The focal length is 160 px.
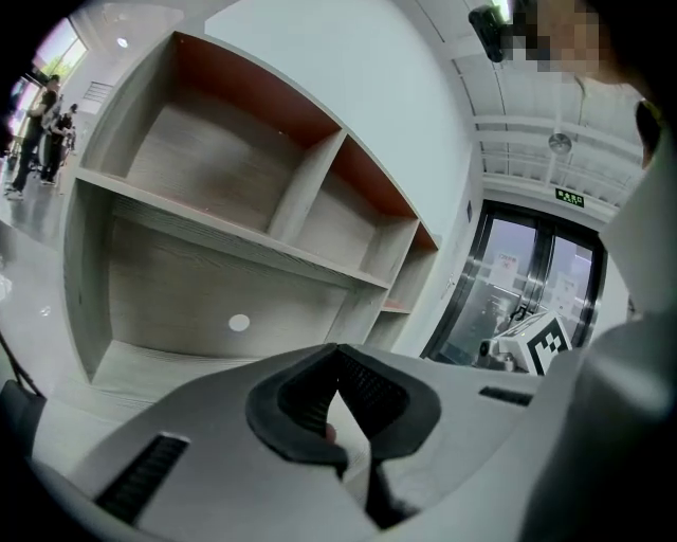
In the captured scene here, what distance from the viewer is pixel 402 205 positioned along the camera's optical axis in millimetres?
381

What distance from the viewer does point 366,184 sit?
1.171 ft

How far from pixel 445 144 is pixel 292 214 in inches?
38.30

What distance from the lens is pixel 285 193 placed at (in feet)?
0.980

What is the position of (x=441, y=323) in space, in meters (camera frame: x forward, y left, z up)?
(1.805, -1.373, -0.726)

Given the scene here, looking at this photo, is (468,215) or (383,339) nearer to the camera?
(383,339)

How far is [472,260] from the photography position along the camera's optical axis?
1.729m

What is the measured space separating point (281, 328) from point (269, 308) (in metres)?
0.080

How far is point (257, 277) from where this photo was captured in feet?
1.101

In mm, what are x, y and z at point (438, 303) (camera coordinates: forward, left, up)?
(1544, -1108, -385)

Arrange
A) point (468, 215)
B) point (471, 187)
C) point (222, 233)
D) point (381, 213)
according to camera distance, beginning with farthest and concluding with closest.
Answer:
point (468, 215), point (471, 187), point (381, 213), point (222, 233)

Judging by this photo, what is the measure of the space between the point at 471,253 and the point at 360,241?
212.8 centimetres

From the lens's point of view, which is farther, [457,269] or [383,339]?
[457,269]

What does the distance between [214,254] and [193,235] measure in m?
0.056

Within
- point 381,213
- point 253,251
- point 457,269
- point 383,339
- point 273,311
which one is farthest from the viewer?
point 457,269

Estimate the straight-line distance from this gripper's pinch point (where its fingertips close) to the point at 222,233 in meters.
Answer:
0.283

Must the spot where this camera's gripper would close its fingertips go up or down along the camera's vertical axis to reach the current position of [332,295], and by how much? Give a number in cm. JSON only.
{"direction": "down", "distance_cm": 3.3}

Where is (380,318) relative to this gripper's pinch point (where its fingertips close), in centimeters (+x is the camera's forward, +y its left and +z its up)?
(57.3, -18.7, -17.1)

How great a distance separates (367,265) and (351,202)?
0.635 feet

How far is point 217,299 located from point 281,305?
0.513ft

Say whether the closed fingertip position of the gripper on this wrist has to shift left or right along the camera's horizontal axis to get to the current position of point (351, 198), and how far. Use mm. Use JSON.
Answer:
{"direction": "right", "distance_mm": 33}

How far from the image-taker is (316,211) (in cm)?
36.8

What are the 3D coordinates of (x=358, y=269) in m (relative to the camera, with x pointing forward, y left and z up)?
(0.514, -0.069, -0.004)

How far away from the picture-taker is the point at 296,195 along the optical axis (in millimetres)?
244

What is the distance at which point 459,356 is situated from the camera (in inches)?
65.14

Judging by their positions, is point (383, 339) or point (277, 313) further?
point (383, 339)

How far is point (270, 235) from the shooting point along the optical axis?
0.942 ft
